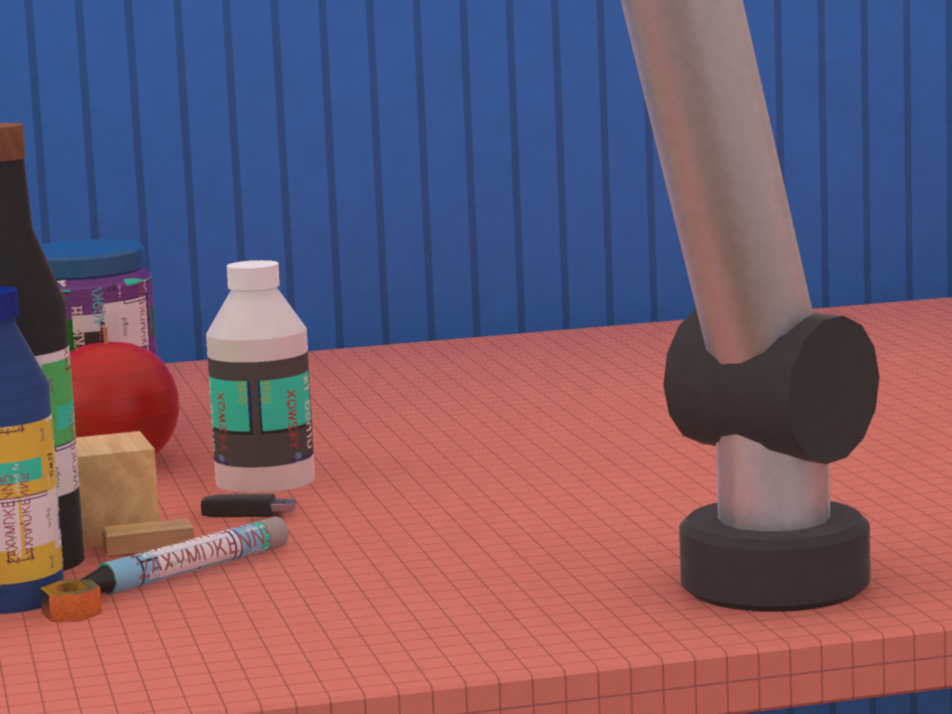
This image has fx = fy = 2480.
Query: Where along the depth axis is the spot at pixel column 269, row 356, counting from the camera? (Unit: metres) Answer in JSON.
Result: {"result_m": 1.43}
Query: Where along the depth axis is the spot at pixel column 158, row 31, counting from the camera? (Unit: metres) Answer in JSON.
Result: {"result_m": 1.89}
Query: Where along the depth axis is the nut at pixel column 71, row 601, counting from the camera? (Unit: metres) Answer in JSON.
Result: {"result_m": 1.20}
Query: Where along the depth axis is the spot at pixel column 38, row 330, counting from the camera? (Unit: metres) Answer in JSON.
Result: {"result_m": 1.26}
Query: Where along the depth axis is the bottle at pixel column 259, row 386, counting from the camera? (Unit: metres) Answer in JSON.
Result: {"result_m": 1.43}
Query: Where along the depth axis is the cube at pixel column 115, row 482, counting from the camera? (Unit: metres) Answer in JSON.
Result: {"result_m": 1.33}
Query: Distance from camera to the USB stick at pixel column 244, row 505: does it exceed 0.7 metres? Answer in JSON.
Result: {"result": true}
